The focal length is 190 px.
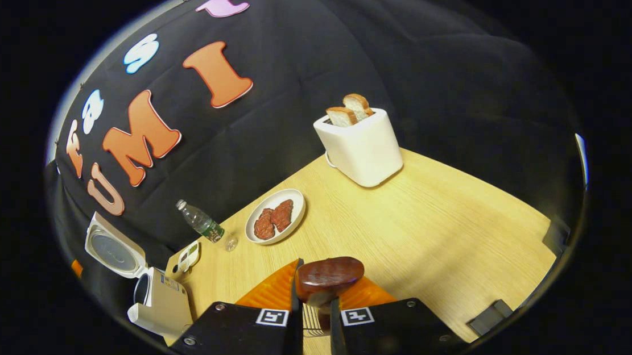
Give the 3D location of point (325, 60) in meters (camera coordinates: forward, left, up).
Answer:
(0.583, -0.040, 0.523)

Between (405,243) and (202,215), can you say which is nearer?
(405,243)

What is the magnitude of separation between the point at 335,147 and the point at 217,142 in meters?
0.450

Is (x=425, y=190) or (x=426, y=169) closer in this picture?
(x=425, y=190)

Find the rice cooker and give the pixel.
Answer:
(155,307)

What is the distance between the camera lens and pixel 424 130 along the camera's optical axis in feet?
2.140

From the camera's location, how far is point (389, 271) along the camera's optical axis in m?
0.220

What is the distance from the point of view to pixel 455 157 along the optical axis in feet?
1.920

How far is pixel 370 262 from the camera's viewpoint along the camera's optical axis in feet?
0.823

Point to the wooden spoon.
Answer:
[327,276]

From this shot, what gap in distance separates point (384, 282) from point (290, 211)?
32.2 centimetres

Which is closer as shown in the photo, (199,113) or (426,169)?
(426,169)

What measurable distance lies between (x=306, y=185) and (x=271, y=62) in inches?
20.84

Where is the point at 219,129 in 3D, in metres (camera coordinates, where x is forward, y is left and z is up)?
(0.575, 0.348, 0.198)

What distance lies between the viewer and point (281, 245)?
0.391m

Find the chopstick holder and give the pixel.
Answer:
[311, 320]

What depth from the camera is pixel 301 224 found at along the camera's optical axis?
422 millimetres

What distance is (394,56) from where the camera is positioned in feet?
1.609

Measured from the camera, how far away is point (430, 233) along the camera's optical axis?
23.3 cm

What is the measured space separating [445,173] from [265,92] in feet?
2.046
